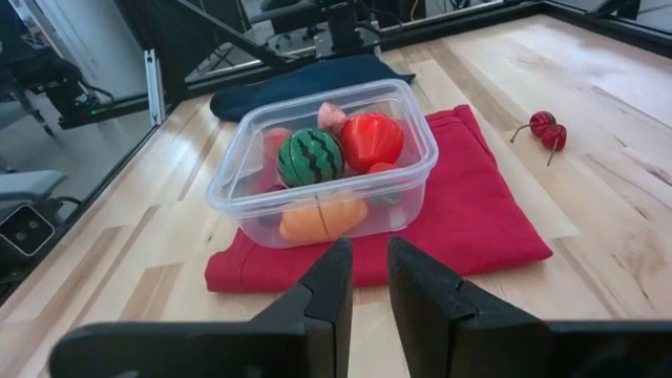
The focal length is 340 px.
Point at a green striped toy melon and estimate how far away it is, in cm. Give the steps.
Pixel: (310, 158)
Edge pixels: (278, 162), (340, 149)
Size in the image = √((340 − 278)² + (162 − 149)²) = 63 px
Real size ≈ 5.6 cm
Distance = focal length × real size ÷ size in the image = 340 × 5.6 ÷ 63 = 30.2 cm
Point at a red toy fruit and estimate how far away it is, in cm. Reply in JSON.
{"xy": [370, 141], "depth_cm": 30.5}
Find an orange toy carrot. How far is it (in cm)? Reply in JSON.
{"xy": [319, 218], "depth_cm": 24.9}
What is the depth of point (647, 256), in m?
0.211
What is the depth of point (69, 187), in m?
0.480
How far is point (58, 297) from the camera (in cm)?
30.6
